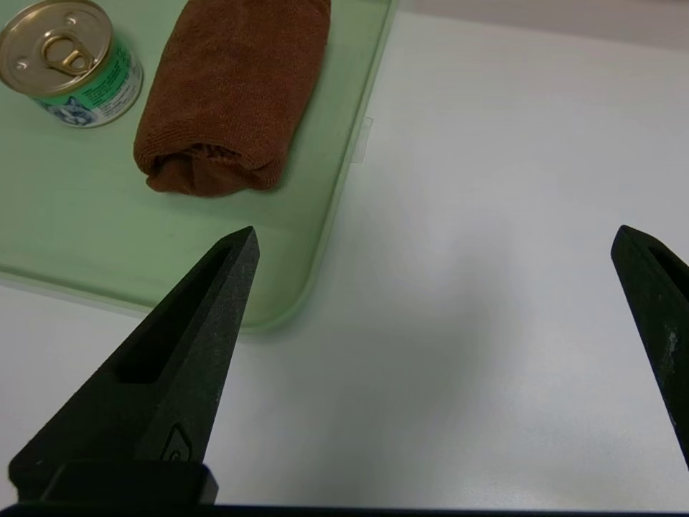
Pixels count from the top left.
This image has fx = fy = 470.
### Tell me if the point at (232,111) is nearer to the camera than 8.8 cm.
no

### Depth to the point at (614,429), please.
The point at (614,429) sits about 20.3 cm away.

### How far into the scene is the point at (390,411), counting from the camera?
Approximately 22.1 cm.

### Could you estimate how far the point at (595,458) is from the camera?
Close to 20.0 cm.

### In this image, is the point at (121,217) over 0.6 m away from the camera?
no

